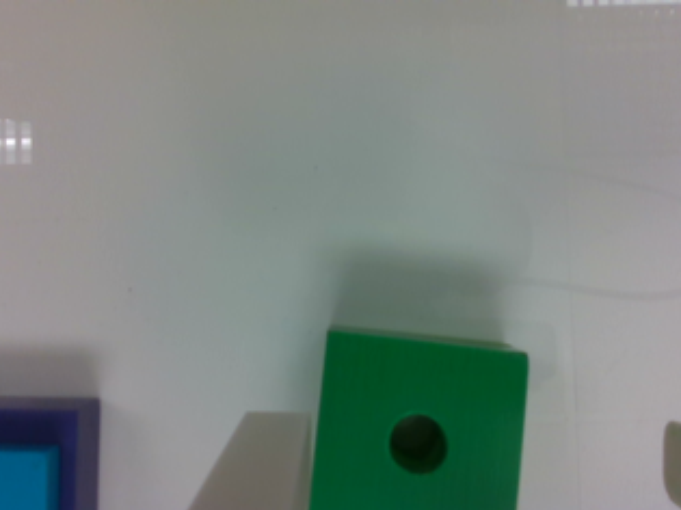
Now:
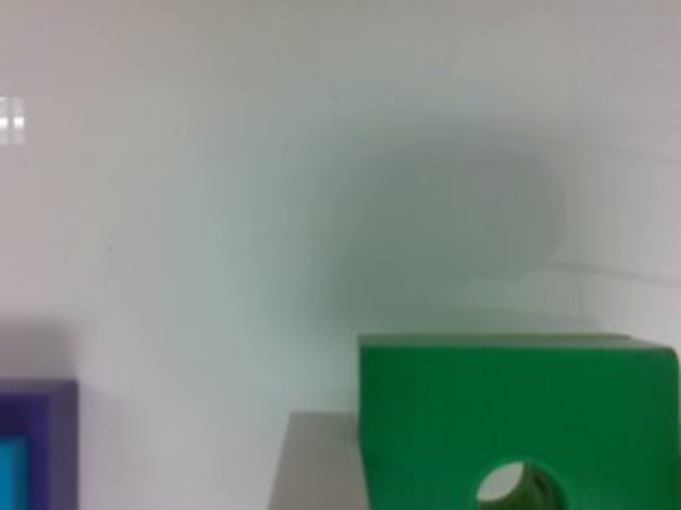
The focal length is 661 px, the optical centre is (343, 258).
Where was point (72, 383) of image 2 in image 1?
[95, 401]
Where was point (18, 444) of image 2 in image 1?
[52, 452]
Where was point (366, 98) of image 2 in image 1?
[344, 164]
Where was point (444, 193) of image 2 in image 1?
[408, 243]
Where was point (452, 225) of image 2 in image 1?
[415, 270]
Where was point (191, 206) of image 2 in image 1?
[196, 252]
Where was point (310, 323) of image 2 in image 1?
[295, 351]
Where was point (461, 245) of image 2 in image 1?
[423, 286]
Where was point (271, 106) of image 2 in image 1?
[264, 170]
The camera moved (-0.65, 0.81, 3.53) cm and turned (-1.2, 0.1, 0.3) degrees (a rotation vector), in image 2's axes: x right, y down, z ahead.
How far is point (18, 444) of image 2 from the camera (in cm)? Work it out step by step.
Match in image 1: (52, 452)
Lens distortion: small
Corrected for the turn = (52, 452) rotated by (1.2, -0.1, -0.3) degrees = (53, 439)
Parallax in x = 53 - 18 = 35 px
Pixels from centre = 53 - 343 = -290 px
Depth = (focal length * move right - pixels from centre * move ahead) / parallax = (661 * (-0.65) - (-290) * 3.53) / 35 = (-429.65 - (-1023.7)) / 35 = 594.05 / 35 = 17.0 cm
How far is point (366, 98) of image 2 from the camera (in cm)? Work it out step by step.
Match in image 1: (344, 164)
Lens distortion: small
Corrected for the turn = (344, 164) rotated by (1.2, -0.1, -0.3) degrees = (342, 150)
Parallax in y = 150 - 98 = 52 px
Pixels from centre = 150 - 258 = -108 px
Depth = (focal length * move down - pixels from centre * move ahead) / parallax = (661 * 0.81 - (-108) * 3.53) / 52 = (535.41 - (-381.24)) / 52 = 916.65 / 52 = 17.6 cm
